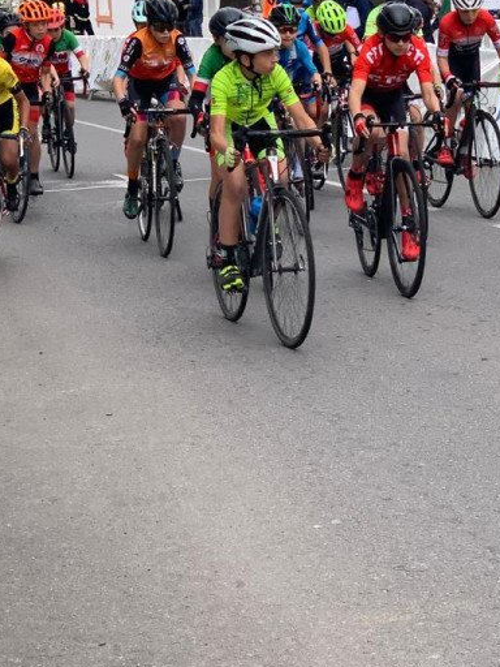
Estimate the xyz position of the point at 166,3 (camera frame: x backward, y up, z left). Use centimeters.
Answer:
(-1300, 240, 62)

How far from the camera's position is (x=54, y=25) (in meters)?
17.3

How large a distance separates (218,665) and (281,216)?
16.1ft

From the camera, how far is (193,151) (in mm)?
22065

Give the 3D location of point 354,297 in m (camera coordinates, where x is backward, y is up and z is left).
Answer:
(-11.33, 0.23, -0.66)

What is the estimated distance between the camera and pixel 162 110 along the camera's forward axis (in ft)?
44.6

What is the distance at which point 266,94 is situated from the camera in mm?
10446

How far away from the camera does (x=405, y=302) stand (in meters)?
11.0

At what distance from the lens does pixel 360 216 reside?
1195cm

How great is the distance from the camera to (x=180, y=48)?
46.6 feet

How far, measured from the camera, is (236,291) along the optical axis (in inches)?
417

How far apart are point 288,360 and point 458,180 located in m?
8.48

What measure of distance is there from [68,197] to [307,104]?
303cm

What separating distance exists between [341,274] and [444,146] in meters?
3.08

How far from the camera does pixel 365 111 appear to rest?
38.0 ft

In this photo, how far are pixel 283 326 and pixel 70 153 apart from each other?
10.5 m

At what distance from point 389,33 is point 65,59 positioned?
8.08m

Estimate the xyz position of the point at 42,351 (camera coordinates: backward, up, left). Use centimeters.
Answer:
(-1006, -9, 115)
